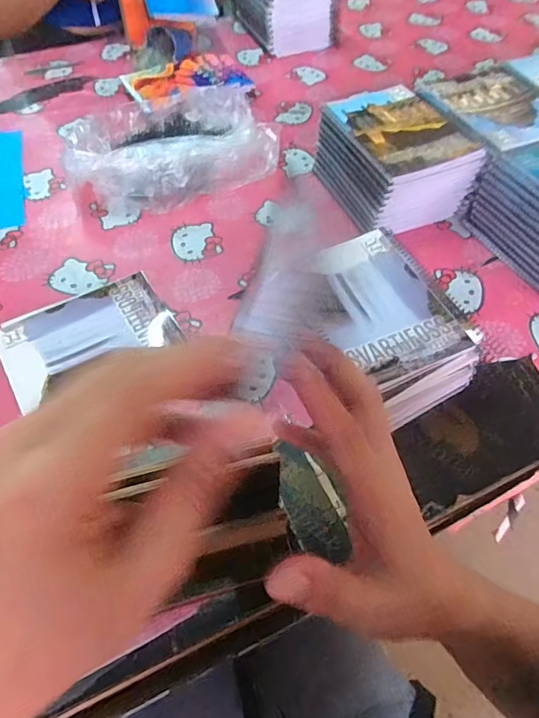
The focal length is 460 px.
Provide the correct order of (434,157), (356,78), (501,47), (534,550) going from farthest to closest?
1. (534,550)
2. (501,47)
3. (356,78)
4. (434,157)

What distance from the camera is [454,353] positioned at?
1.603 ft

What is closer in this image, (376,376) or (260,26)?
(376,376)

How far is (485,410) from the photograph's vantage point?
1.760ft

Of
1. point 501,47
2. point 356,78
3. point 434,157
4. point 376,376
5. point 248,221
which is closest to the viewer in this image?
point 376,376

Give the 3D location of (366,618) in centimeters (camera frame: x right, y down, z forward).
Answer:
(4.2, 11.2, 19.9)

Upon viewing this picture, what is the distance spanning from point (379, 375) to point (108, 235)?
481mm

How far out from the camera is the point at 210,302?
636 millimetres

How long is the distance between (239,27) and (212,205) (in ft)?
2.215

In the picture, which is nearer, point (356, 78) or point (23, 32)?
point (356, 78)

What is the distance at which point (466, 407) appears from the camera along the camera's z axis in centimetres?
53.5

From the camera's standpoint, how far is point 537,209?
0.602 meters

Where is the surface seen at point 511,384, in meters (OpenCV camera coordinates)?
(0.292, 0.031, 0.559)

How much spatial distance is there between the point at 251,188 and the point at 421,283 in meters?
0.378

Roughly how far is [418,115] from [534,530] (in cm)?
114.3

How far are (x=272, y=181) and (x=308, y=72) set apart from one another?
0.390 metres

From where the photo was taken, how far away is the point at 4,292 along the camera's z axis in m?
0.646

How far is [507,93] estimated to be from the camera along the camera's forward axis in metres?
0.731

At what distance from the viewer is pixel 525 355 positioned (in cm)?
58.7

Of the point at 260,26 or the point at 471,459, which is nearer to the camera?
the point at 471,459

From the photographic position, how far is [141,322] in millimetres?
578

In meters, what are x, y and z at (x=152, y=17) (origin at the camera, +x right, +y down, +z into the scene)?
(-0.246, -0.717, 0.972)

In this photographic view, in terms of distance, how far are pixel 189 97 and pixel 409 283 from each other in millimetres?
577
